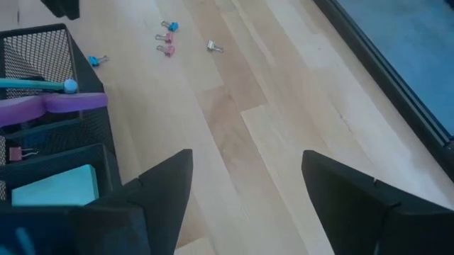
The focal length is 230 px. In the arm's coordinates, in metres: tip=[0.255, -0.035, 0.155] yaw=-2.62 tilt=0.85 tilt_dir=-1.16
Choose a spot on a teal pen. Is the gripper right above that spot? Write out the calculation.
Teal pen: pixel (35, 83)
Where the gripper would land: (219, 213)
Gap right in the picture ≈ -0.167 m
Gap up in the picture ≈ 0.088 m
Picture right, in the arm's axes = (cos(yaw), sin(yaw)) = (cos(-2.62), sin(-2.62)) = (-0.867, -0.498)
Picture up, in the arm's axes = (-sin(yaw), cos(yaw)) = (0.498, -0.867)
Move = gap right × picture right + gap up × picture up = -0.167 × (-0.867, -0.498) + 0.088 × (0.498, -0.867) = (0.189, 0.007) m
Target = tip + move = (0.255, -0.035) + (0.189, 0.007) = (0.444, -0.028) m
Length of the move = √(0.189² + 0.007²) = 0.189 m
Lined up (within 0.02 m)? 0.189 ≥ 0.02, so no
